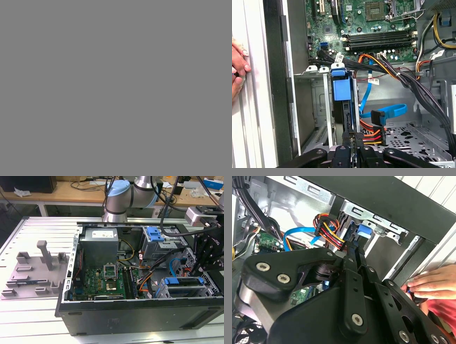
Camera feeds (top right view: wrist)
(1) Which is at a greater distance from the camera, point (x=334, y=106) or point (x=372, y=72)? Return JSON.
Solution: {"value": "point (x=372, y=72)"}
(2) Range to point (x=311, y=34) (centimeters)? Return JSON.
Solution: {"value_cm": 31.9}
(3) Depth estimate for point (x=305, y=10), please. In centimeters, please. Return JSON.
Solution: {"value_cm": 32.0}
(4) Estimate the camera's range to point (x=290, y=141). In centimeters, please. Return JSON.
Solution: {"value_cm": 16.9}
